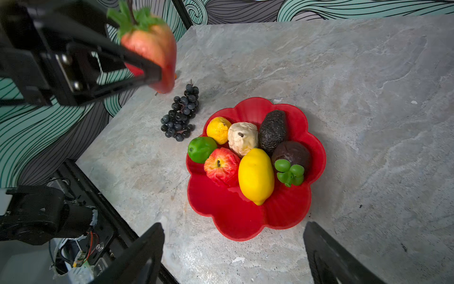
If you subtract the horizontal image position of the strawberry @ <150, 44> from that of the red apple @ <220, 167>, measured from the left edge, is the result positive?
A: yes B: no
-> A
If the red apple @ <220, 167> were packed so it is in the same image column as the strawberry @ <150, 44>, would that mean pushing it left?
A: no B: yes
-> B
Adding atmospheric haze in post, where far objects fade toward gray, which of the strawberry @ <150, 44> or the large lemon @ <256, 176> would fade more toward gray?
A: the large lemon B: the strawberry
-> A
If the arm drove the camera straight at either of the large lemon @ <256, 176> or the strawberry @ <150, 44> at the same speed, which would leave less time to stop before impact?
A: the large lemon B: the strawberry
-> B
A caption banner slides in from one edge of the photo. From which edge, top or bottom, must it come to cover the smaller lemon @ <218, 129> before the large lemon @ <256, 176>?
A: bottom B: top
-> B
